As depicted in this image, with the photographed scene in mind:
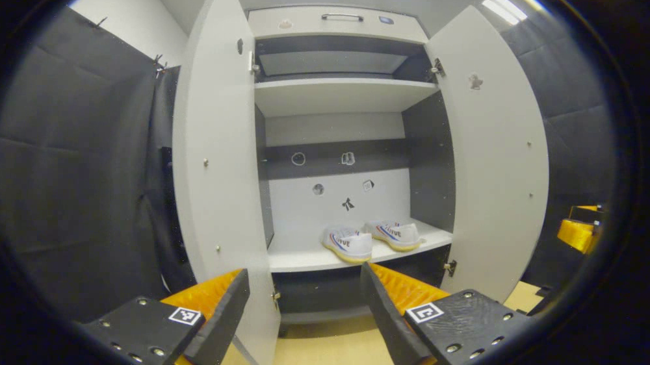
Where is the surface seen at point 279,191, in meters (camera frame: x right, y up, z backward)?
(-0.159, -0.037, -0.724)

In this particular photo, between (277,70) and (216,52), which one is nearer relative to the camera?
(216,52)

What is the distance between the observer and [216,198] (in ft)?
0.66

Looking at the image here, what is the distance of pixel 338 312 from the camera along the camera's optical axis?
0.59 meters

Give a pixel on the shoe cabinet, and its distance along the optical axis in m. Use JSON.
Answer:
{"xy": [336, 20], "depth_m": 0.401}

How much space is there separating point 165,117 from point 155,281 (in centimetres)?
102.5

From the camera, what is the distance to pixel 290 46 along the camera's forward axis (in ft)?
1.54

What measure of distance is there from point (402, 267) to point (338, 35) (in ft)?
2.78

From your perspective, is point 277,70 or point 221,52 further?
point 277,70

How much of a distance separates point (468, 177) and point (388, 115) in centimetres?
44.2

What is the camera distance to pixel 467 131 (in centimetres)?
41.2

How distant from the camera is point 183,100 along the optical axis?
13.5 centimetres

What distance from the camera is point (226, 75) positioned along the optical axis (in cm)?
23.2

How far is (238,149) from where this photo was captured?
0.29 metres

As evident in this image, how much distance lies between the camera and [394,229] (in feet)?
1.53

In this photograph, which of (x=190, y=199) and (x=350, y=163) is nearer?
(x=190, y=199)

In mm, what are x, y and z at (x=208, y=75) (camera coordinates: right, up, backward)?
(-125, 134, -174)

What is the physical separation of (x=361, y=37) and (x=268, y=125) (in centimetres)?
46.0
